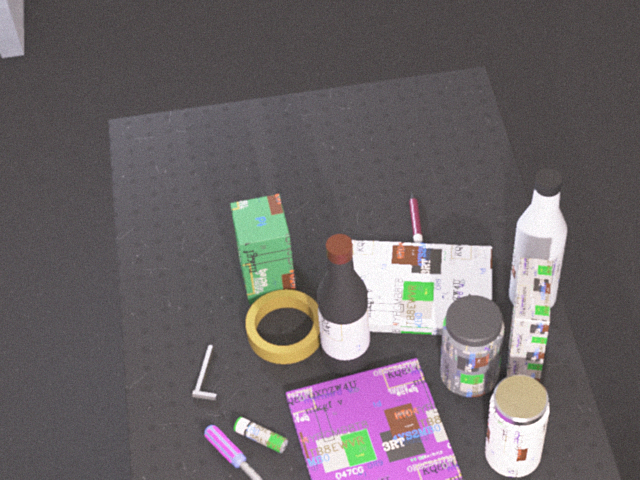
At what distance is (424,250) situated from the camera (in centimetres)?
168.0

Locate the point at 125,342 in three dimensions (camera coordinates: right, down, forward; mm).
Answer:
(-250, 132, 1630)

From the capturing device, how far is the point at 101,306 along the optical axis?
2440 millimetres

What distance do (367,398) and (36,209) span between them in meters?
1.260

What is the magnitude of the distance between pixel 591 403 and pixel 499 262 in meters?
0.236

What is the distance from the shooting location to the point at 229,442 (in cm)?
151.5

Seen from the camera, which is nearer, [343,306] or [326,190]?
[343,306]

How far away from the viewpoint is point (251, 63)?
283.1cm

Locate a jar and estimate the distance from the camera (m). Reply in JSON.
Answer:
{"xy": [471, 345], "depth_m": 1.464}

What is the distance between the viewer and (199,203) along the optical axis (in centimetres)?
176.8

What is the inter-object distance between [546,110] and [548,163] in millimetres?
150

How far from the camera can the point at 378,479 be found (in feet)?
4.840

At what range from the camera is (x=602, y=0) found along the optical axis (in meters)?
2.900

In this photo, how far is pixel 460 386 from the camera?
5.034 ft

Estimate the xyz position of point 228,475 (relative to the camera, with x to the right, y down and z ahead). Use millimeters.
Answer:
(-108, 279, 1506)

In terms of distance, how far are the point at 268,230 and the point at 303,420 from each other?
236 mm

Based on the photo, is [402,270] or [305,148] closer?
[402,270]
